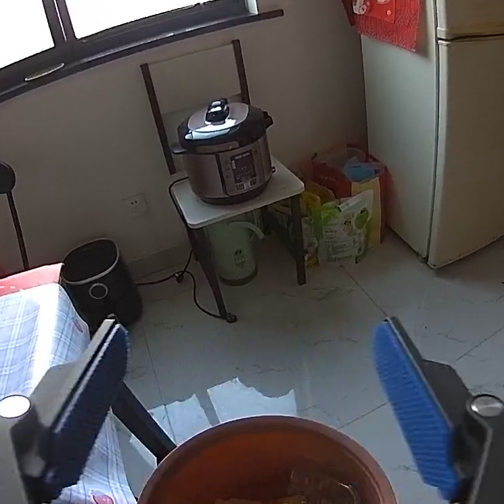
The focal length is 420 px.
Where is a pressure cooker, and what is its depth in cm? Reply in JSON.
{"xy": [222, 141], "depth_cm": 117.8}
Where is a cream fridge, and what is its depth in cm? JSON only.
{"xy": [451, 104], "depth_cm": 110.8}
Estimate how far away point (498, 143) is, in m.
1.256
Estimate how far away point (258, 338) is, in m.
1.396
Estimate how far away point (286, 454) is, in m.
0.424
